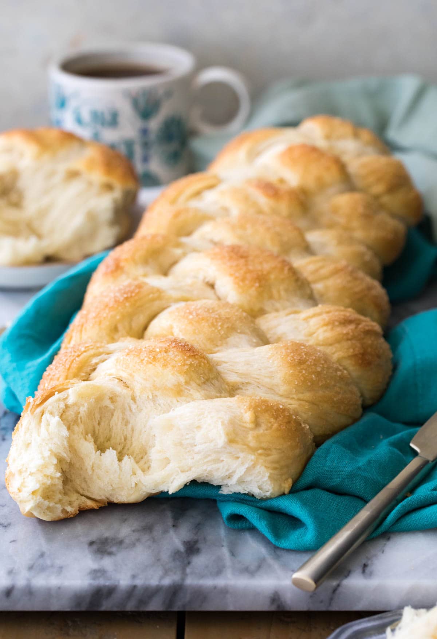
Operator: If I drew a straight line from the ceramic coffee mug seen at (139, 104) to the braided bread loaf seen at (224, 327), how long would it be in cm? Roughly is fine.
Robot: 26
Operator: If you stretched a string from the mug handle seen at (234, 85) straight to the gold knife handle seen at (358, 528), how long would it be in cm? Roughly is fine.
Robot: 41
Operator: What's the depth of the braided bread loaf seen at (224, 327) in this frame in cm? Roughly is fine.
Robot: 47
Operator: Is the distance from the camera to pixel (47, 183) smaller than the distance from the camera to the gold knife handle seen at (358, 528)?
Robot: No.
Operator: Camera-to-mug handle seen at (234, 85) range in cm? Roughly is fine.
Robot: 75
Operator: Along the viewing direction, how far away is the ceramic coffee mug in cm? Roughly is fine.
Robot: 69
